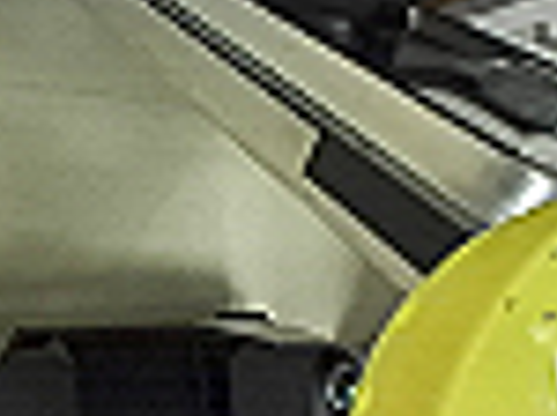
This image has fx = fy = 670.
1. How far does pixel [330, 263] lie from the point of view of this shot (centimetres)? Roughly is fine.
128
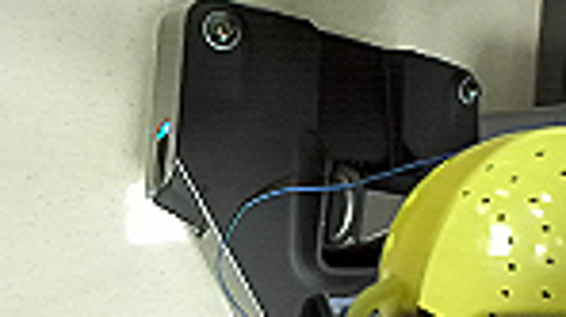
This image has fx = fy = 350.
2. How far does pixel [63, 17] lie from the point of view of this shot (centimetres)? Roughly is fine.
70
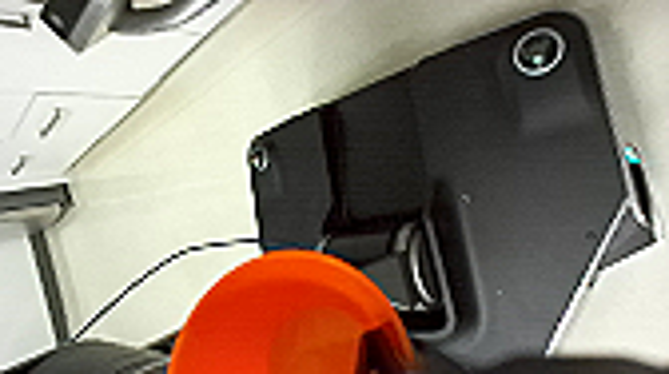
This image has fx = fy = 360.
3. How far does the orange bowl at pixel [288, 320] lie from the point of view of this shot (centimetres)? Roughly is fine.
17
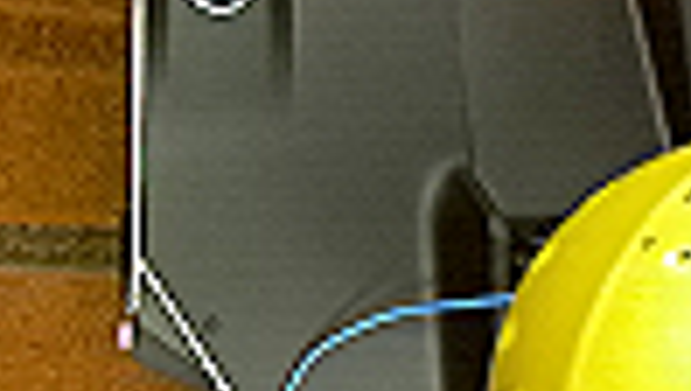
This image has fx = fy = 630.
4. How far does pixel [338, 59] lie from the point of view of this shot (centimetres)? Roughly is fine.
45
